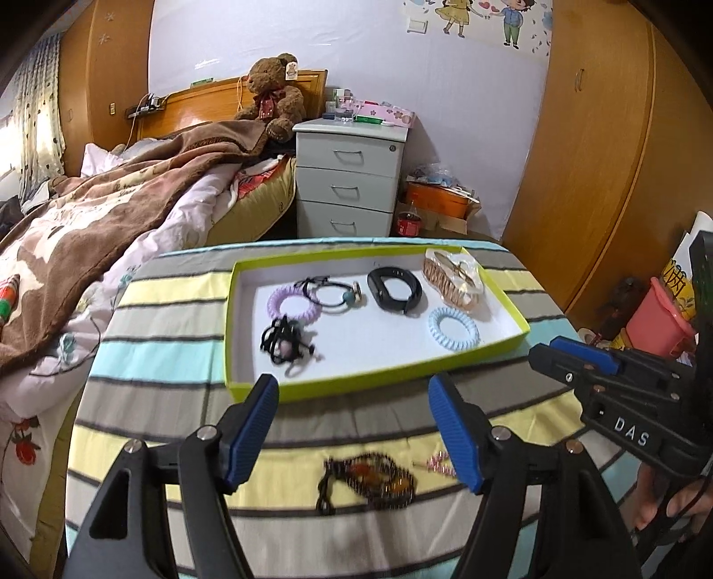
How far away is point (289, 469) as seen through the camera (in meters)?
0.162

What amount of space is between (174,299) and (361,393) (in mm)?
231

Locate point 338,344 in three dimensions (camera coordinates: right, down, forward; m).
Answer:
(-0.012, 0.034, 0.243)

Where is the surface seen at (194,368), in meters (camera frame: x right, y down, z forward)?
(-0.140, 0.055, 0.209)

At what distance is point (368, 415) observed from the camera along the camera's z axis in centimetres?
20.0

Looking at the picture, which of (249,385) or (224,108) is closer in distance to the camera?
(249,385)

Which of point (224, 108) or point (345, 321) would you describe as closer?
point (345, 321)

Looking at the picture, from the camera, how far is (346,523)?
5.42 inches

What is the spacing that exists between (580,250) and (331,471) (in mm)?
866

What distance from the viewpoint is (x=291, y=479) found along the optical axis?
0.516 ft

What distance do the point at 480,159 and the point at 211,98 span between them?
5.098 feet

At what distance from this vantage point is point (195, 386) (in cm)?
19.7

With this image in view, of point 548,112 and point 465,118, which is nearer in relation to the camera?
point 548,112

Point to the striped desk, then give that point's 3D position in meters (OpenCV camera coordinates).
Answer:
[177, 307], at (-0.194, 0.001, 0.259)

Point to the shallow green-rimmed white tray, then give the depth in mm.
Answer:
[513,318], 259 mm

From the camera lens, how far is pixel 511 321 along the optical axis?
0.262 m

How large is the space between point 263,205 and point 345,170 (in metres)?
0.319

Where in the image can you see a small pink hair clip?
(439, 463)

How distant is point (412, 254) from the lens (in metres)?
0.324

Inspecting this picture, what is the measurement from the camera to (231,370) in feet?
0.614

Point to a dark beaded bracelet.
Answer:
(370,483)
